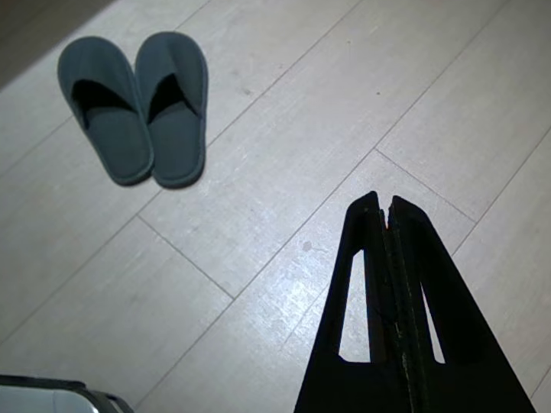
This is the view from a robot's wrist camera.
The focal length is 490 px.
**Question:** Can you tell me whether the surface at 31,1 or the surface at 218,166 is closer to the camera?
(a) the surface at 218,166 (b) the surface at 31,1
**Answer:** (a) the surface at 218,166

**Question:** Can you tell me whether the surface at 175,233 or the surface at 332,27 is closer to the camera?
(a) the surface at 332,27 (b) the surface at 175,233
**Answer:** (b) the surface at 175,233

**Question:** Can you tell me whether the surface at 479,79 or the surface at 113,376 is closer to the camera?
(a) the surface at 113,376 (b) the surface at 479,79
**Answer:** (a) the surface at 113,376

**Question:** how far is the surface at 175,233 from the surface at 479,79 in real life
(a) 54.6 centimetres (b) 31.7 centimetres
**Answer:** (a) 54.6 centimetres

